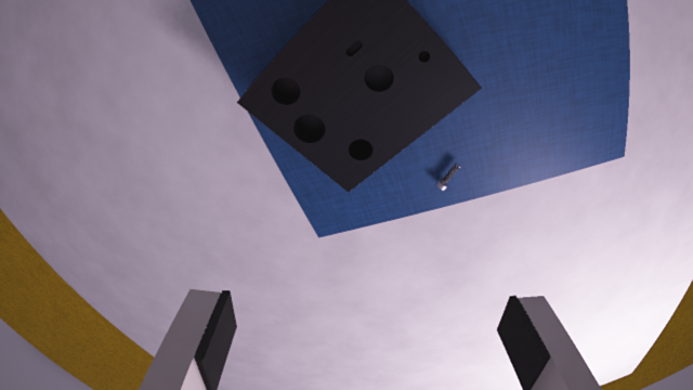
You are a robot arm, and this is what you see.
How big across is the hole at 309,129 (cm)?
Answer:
1.9 centimeters
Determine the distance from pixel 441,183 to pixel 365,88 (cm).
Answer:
10.9 centimeters
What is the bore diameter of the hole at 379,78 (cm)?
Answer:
1.6 centimeters
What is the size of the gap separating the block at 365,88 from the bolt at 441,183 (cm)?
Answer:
5.3 centimeters
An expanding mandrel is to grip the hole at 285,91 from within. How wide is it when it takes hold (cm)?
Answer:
1.7 centimeters
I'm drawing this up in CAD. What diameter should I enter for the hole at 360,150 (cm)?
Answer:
1.5 centimeters
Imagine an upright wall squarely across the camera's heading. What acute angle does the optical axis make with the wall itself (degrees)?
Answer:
38°
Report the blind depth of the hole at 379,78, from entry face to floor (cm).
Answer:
1.1 centimeters
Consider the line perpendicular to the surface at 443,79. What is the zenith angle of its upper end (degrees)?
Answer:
0°
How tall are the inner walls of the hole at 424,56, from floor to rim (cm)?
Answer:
1.0 centimeters
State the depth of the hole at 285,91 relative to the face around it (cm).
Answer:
1.4 centimeters
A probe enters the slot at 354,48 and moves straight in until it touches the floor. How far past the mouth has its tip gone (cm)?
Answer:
0.7 centimeters
